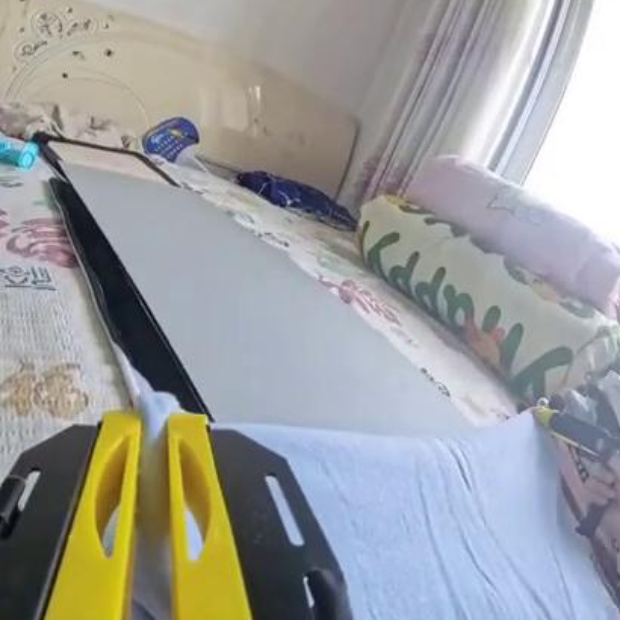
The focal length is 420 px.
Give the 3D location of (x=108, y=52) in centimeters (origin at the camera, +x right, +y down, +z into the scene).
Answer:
(-94.8, -147.9, 197.4)

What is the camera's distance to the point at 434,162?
6.713 ft

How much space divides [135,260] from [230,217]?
31.34 inches

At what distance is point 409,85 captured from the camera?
107.25 inches

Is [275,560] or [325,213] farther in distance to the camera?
[325,213]

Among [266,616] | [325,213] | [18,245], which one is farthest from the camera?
[325,213]

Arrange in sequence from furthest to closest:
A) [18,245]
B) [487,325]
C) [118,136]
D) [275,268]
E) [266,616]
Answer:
1. [118,136]
2. [487,325]
3. [275,268]
4. [18,245]
5. [266,616]

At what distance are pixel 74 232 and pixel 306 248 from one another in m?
0.941

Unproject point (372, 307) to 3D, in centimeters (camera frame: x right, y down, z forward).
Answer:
(16.7, -0.9, 116.5)

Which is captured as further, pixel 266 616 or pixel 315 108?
pixel 315 108

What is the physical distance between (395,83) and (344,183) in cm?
82.5

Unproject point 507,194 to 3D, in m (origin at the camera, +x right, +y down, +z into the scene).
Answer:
(0.829, -0.486, 1.722)

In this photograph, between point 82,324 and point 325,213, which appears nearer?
point 82,324

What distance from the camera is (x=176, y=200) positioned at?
1.306m

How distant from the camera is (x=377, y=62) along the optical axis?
3.048 meters

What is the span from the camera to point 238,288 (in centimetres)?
75.8

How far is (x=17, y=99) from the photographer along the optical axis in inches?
69.06

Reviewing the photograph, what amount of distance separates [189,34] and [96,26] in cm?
54.4

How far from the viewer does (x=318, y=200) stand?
2687 millimetres

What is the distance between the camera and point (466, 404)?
0.888m

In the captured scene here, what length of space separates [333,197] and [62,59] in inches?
80.70

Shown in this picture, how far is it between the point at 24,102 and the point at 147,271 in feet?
6.432

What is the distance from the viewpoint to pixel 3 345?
334 millimetres
